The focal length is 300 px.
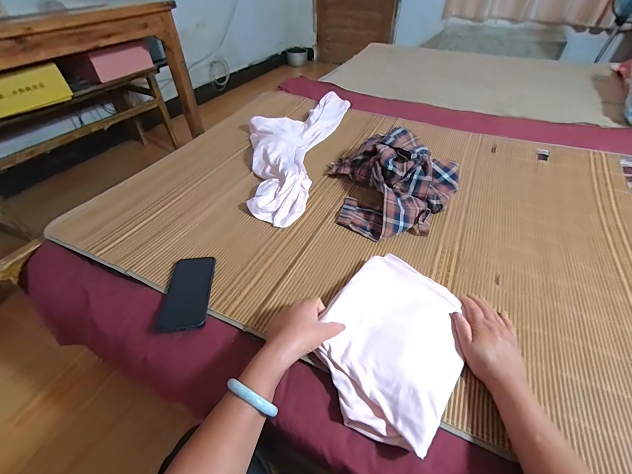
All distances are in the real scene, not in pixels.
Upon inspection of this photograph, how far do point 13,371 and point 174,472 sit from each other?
3.473 ft

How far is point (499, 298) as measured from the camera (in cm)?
56.9

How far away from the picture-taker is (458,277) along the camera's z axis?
0.603m

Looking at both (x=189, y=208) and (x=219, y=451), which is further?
(x=189, y=208)

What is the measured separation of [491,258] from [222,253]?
1.923ft

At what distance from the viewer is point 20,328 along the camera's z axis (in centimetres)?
100.0

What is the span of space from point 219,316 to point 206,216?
296 millimetres

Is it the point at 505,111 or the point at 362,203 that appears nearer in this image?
the point at 362,203

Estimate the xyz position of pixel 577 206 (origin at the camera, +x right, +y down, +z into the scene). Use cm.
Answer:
(69.9, -8.0, 78.9)

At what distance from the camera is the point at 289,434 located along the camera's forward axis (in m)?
0.412

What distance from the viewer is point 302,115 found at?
1.117 metres

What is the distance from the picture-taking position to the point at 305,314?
1.441 ft

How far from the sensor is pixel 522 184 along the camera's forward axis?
2.843 feet

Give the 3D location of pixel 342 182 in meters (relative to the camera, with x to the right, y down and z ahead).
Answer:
(0.075, -0.154, 0.832)

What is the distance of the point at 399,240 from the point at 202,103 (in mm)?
1996

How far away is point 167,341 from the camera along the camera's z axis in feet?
1.644

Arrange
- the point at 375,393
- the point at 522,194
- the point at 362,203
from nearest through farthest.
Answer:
the point at 375,393, the point at 362,203, the point at 522,194

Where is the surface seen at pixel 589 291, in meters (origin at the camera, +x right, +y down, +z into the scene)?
(0.543, 0.109, 0.587)

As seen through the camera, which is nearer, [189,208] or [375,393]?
[375,393]

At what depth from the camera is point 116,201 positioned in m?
0.741

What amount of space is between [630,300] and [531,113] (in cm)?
96.3

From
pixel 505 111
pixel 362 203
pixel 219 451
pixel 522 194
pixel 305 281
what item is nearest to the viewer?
pixel 219 451

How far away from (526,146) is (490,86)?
556 millimetres
